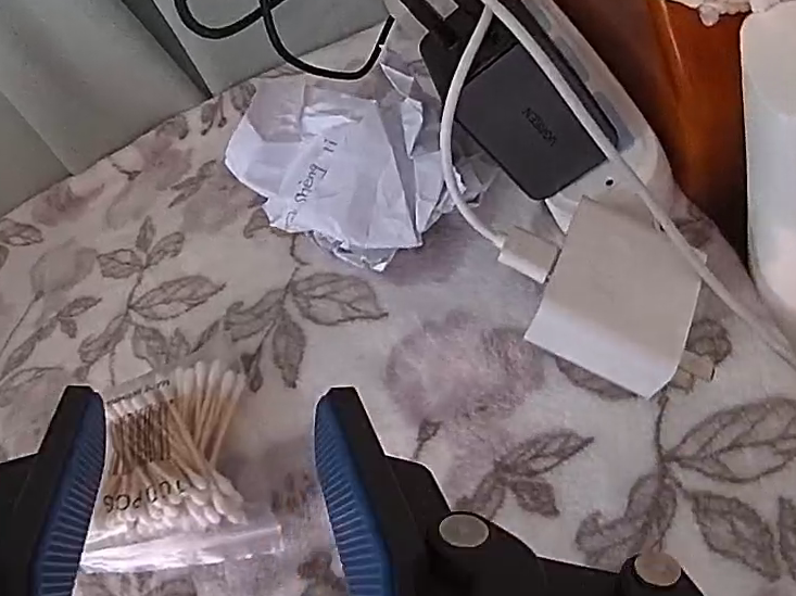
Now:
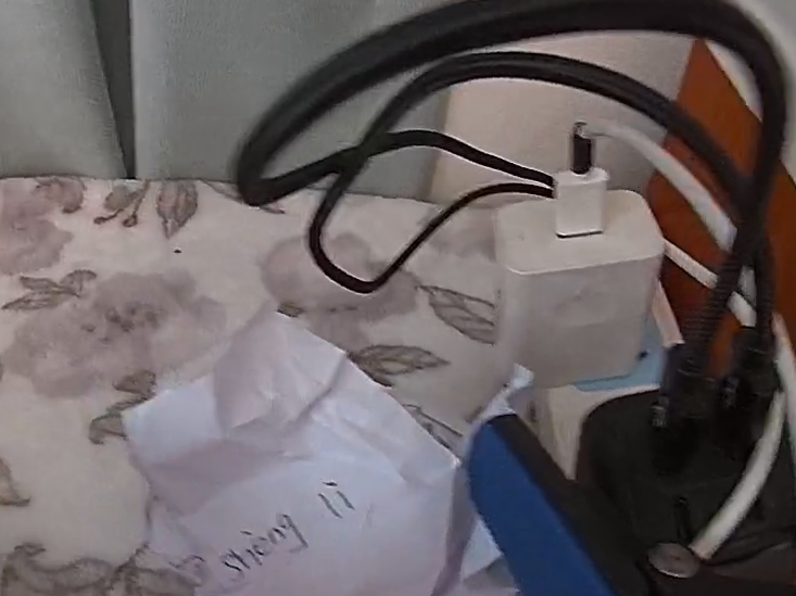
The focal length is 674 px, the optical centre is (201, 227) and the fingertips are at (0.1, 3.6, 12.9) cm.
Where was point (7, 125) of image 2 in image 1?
[120, 103]
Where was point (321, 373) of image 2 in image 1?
[299, 96]
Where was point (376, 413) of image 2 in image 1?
[331, 100]
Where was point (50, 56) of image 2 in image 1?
[123, 49]
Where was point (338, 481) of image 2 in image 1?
[328, 138]
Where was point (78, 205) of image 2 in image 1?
[187, 130]
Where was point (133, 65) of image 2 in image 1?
[173, 31]
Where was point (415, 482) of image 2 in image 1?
[358, 118]
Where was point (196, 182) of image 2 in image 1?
[250, 80]
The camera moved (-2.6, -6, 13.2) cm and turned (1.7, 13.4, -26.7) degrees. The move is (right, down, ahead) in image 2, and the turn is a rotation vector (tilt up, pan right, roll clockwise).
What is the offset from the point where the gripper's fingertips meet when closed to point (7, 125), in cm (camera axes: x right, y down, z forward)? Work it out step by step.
Same point in image 1: (120, 103)
Lens distortion: small
Corrected for the turn = (120, 103) rotated by (-1.7, -13.4, 26.7) degrees = (24, 57)
Parallax in y = 57 - 125 = -68 px
Pixels from centre = 57 - 227 = -170 px
Depth = (focal length * move down - pixels from centre * move ahead) / parallax = (674 * (-6) - (-170) * 13.2) / (-68) = (-4044 - (-2244)) / (-68) = -1800 / (-68) = 26.5 cm
Right of the camera: about -7.9 cm
Down from the camera: about -4.2 cm
From the fingertips = (right, down, depth) - fingertips = (-7.9, -4.2, 26.5) - (0.1, 3.6, 12.9) = (-8.0, -7.8, 13.6) cm
Between the fingers? no
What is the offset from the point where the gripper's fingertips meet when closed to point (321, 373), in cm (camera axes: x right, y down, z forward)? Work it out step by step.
Same point in image 1: (299, 96)
Lens distortion: small
Corrected for the turn = (299, 96) rotated by (-1.7, -13.4, 26.7) degrees = (189, 139)
Parallax in y = 139 - 373 = -234 px
Pixels from centre = 139 - 227 = -88 px
Depth = (focal length * move down - pixels from centre * move ahead) / parallax = (674 * (-6) - (-88) * 13.2) / (-234) = (-4044 - (-1161.6)) / (-234) = -2882.4 / (-234) = 12.3 cm
Right of the camera: about 2.3 cm
Down from the camera: about 2.8 cm
From the fingertips = (right, down, depth) - fingertips = (2.3, 2.8, 12.3) - (0.1, 3.6, 12.9) = (2.2, -0.8, -0.6) cm
Between the fingers? maybe
